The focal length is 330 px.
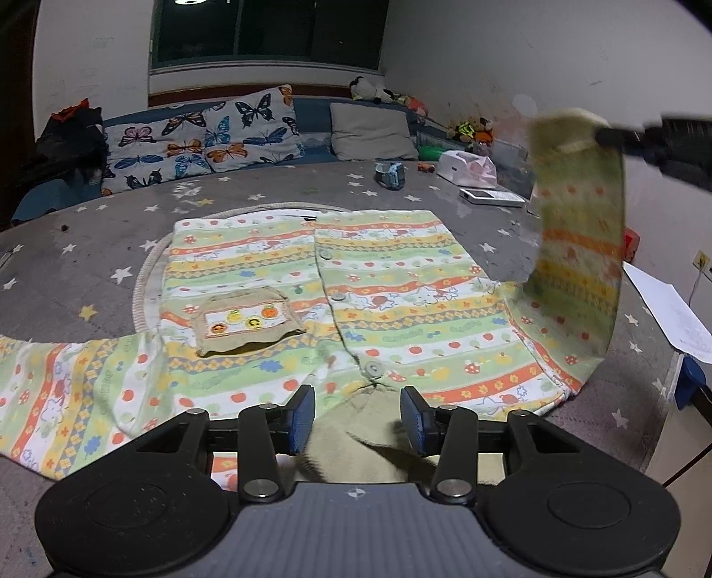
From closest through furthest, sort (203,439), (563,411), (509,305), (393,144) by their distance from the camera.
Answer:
(203,439) < (563,411) < (509,305) < (393,144)

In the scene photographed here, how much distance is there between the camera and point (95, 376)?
0.166 meters

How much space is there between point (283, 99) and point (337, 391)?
1997 mm

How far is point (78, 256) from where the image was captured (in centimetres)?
28.2

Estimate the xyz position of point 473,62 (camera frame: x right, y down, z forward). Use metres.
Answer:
(0.839, -1.814, 1.777)

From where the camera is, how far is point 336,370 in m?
0.207

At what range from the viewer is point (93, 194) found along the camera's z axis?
1.143m

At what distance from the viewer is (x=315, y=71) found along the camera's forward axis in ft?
7.177

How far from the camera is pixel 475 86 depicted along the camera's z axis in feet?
6.089

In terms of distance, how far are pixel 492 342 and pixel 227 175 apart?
0.503 meters

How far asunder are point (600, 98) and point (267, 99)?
6.350 feet

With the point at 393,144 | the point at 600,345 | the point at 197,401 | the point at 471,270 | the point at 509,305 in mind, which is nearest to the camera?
the point at 197,401

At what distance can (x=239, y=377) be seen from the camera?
0.657 ft

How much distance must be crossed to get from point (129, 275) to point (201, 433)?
275 mm

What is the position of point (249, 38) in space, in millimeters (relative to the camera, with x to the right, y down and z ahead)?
(-884, -2226, 1877)

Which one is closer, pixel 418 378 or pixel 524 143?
pixel 418 378

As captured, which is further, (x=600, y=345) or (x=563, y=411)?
(x=600, y=345)

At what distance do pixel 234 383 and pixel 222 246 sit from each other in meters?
0.187

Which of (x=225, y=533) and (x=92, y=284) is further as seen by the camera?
(x=92, y=284)

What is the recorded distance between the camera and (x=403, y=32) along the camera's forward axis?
2160 millimetres

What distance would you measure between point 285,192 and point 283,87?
1671mm

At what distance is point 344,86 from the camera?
7.040ft

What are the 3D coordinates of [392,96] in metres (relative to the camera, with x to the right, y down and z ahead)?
(0.258, -1.631, 2.100)
